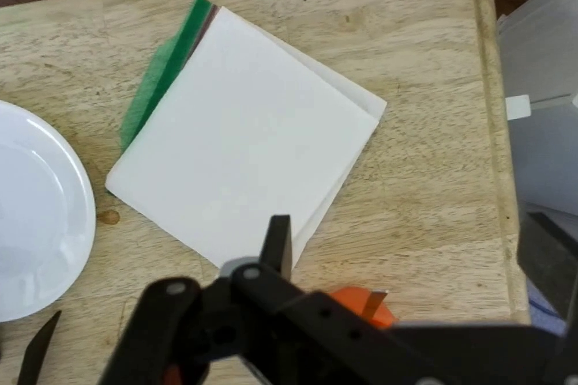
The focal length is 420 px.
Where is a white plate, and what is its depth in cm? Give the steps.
Position in the image: (24, 201)
Endpoints: (24, 110), (24, 316)
Apparent size = 316 - 110 = 206 px
Actual size ≈ 15.6 cm
Distance = focal length · actual size / apparent size = 420 · 15.6 / 206 = 31.8 cm
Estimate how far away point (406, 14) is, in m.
0.317
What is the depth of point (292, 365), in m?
0.098
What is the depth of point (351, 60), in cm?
32.1
